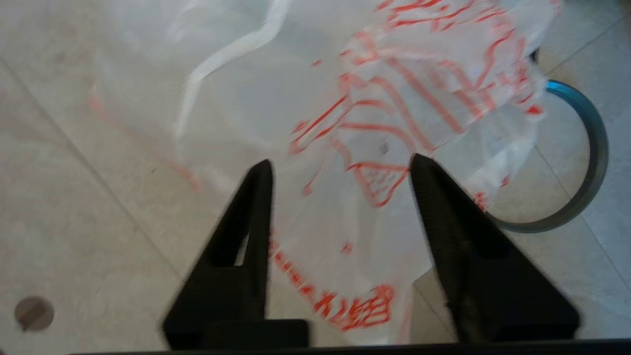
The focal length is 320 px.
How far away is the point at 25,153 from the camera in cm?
49.1

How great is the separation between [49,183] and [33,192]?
28mm

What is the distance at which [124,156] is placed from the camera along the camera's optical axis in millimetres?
503

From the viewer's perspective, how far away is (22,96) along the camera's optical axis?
0.485 meters

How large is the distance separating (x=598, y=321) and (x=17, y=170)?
101.2cm

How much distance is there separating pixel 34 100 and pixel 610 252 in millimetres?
988

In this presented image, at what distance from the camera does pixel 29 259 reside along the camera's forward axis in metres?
0.506

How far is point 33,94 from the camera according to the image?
0.486 metres

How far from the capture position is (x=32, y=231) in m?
0.502

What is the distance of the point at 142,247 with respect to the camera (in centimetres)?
51.8

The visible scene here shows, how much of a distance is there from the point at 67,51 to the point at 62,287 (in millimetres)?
375

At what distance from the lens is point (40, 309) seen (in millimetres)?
514

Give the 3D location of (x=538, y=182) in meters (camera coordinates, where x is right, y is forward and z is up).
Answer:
(0.379, 0.542, -0.002)

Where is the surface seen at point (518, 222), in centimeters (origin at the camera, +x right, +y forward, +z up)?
(34.9, 54.7, -7.1)

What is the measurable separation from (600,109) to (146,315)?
0.836 m

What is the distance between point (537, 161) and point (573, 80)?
0.146 m

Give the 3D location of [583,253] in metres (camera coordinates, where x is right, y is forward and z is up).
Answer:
(0.471, 0.558, -0.126)

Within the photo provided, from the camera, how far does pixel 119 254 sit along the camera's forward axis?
517mm
